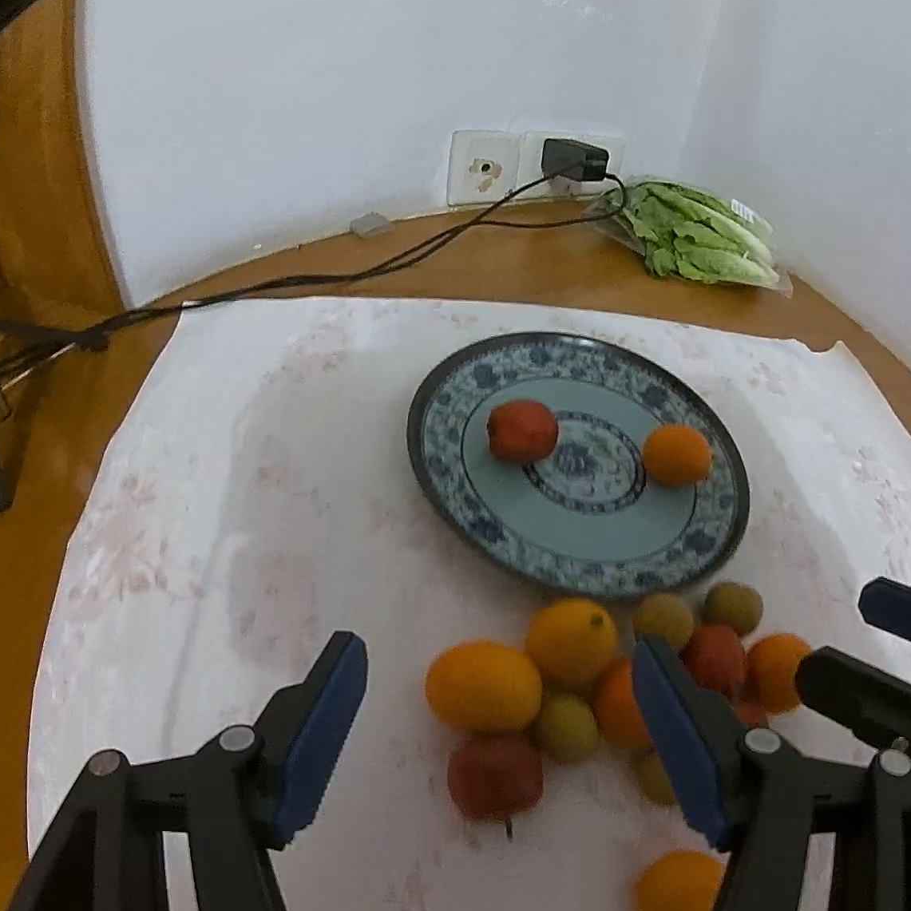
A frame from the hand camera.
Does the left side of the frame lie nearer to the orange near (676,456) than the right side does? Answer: No
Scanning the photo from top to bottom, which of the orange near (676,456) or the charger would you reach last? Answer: The orange
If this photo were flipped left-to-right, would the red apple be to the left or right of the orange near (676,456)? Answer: Right
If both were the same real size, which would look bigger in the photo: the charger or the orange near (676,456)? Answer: The orange
